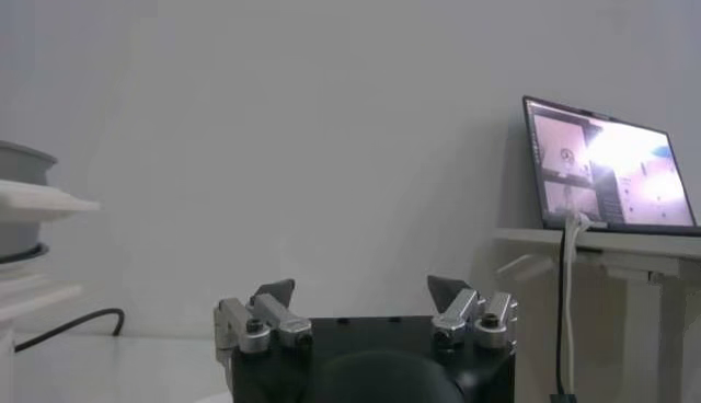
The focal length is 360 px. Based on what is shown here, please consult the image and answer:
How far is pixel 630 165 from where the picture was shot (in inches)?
26.33

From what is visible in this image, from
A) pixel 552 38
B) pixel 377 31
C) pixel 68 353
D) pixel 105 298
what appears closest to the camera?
pixel 68 353

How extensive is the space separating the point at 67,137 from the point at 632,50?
1.053 metres

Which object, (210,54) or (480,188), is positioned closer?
(210,54)

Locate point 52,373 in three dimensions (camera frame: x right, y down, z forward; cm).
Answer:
(-32.5, 17.9, 38.5)

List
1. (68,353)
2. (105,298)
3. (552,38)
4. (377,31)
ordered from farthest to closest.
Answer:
(552,38) > (377,31) > (105,298) > (68,353)

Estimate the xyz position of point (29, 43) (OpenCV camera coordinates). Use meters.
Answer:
(-0.438, -0.222, 0.483)

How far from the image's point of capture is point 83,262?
1.655 ft

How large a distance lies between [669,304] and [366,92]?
1.716 feet

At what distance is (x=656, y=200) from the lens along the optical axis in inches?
25.88

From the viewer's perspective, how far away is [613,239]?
0.400 m

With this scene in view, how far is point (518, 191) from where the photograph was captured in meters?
0.673

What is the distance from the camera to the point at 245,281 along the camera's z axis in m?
0.554

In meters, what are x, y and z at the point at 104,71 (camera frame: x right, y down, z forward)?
(-0.354, -0.194, 0.508)

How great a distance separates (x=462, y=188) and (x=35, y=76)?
0.664m

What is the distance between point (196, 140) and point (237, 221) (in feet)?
0.445

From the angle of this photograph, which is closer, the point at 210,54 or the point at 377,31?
the point at 210,54

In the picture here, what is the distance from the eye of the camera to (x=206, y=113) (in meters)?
0.544

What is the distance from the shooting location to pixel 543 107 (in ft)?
2.139

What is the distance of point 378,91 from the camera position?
2.013 feet

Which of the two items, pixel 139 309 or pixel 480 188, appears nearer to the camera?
pixel 139 309

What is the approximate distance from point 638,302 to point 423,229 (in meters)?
0.314

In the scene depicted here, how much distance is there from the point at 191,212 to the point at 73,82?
238 mm
